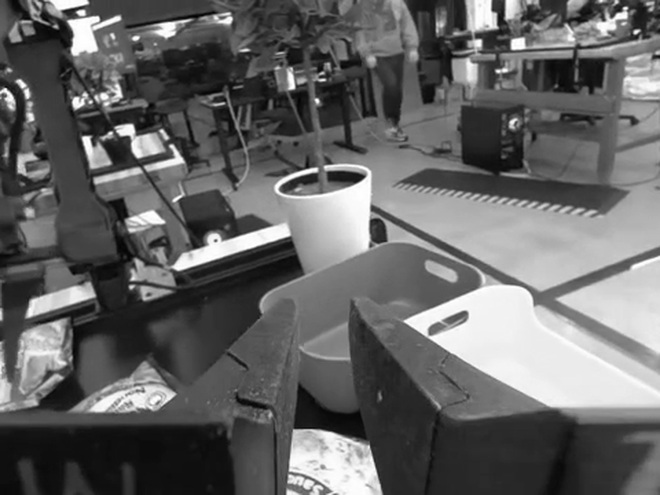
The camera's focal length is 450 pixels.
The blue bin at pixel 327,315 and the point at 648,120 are 383.9 cm apart.
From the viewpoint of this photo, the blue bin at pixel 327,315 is 51.5 cm away.
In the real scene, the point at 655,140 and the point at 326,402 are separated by 350.9 cm, point to point.
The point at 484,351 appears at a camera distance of 43.4 cm.
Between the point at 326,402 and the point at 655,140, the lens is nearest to the point at 326,402.
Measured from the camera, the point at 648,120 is 342.4 cm away.
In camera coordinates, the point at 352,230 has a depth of 59.5 cm.
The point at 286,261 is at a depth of 69.9 cm.
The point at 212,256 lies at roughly 75.8 cm from the camera.
